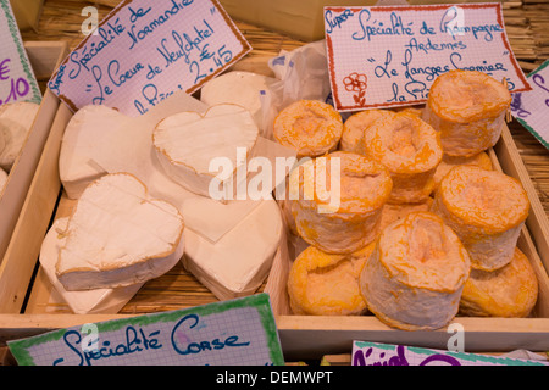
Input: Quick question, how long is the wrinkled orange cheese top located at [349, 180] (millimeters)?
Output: 70 mm
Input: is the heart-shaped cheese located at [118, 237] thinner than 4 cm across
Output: no
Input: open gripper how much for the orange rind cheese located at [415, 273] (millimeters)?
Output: 79 mm
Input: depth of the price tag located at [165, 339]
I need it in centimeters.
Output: 49.0 cm
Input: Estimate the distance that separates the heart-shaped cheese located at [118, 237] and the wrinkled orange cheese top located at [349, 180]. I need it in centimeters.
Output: 17.0 cm
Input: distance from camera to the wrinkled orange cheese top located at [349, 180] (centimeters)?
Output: 52.2 cm
